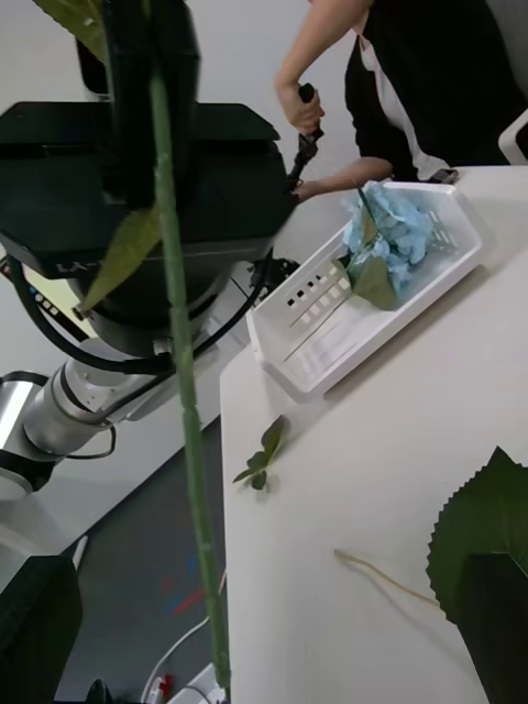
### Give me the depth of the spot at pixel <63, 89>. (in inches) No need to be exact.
75 inches

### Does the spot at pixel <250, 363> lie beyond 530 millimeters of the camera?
yes

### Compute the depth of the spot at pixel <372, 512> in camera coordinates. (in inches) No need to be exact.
18 inches

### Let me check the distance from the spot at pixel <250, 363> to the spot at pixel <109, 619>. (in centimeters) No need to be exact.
189 centimeters

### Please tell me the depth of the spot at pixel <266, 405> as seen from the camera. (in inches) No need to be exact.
31 inches

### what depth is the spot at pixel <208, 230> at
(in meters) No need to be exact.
0.17 meters

